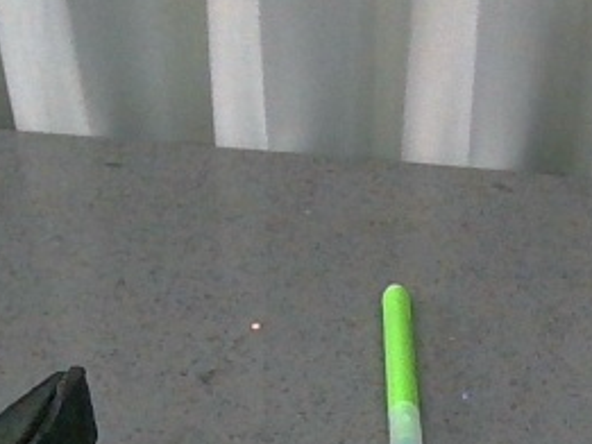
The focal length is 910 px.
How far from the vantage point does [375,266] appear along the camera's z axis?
0.564 meters

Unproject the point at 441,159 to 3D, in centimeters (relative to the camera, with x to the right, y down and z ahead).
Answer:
(10.9, -4.7, 67.4)

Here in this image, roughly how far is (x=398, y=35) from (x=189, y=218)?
0.201m

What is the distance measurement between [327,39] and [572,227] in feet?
0.731

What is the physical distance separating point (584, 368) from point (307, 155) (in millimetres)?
292

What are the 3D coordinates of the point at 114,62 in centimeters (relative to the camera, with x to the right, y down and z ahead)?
(-13.6, -12.1, 69.9)

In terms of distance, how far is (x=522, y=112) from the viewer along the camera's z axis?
0.651 meters

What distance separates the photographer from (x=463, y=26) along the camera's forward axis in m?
0.609

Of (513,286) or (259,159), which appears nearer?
(513,286)

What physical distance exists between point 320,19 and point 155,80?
0.145 meters

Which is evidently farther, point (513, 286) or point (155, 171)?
point (155, 171)

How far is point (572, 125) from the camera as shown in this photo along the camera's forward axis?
0.677m

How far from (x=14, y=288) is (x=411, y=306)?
9.13 inches

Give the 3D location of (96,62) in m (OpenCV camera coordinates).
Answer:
(-0.148, -0.120, 0.690)

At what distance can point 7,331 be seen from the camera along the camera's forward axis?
50.7cm

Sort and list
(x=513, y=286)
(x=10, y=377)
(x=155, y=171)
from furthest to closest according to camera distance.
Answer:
(x=155, y=171)
(x=513, y=286)
(x=10, y=377)

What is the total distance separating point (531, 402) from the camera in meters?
0.458

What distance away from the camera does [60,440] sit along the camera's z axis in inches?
3.66

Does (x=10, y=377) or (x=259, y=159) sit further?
(x=259, y=159)

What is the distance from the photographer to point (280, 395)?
0.462 meters

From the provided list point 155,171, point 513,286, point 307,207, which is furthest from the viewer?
point 155,171

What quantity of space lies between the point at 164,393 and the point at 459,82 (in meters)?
0.307

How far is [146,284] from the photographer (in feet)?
1.791
